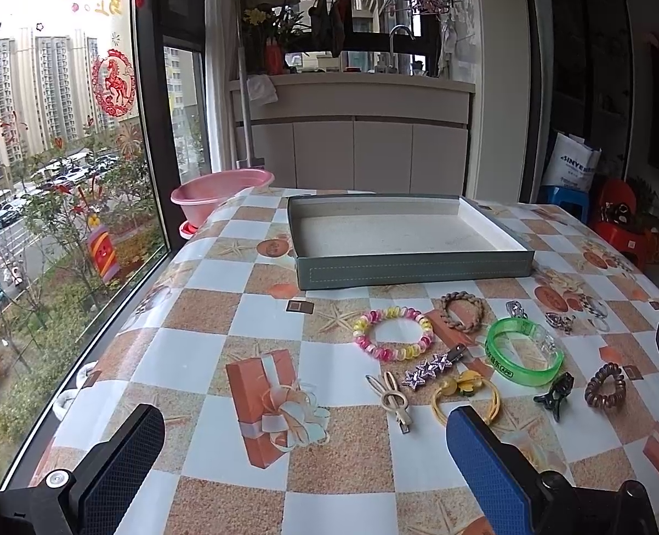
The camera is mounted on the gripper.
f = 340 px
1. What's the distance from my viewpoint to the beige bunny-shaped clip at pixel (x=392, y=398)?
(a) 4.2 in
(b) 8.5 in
b
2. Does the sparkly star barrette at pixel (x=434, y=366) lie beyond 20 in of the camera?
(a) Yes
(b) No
b
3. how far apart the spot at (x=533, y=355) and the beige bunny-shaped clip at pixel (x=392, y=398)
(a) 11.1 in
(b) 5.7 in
b
